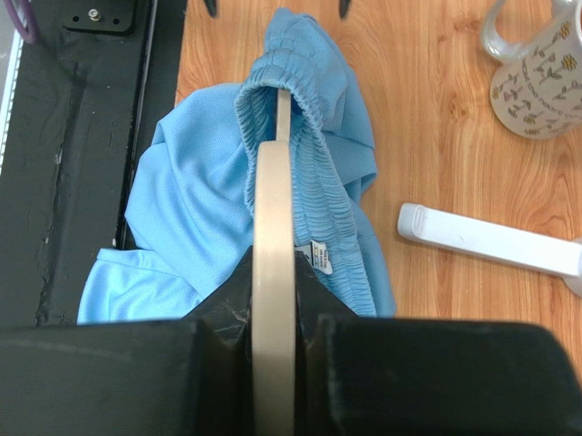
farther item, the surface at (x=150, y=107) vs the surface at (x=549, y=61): the surface at (x=150, y=107)
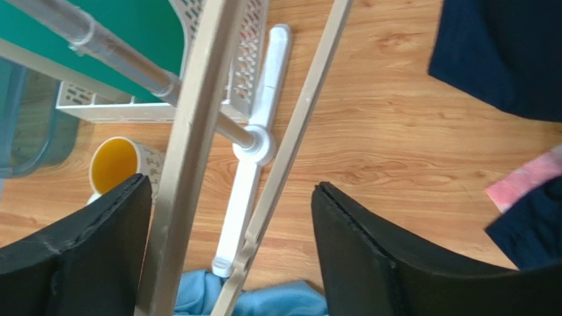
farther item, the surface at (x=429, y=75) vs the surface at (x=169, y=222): the surface at (x=429, y=75)
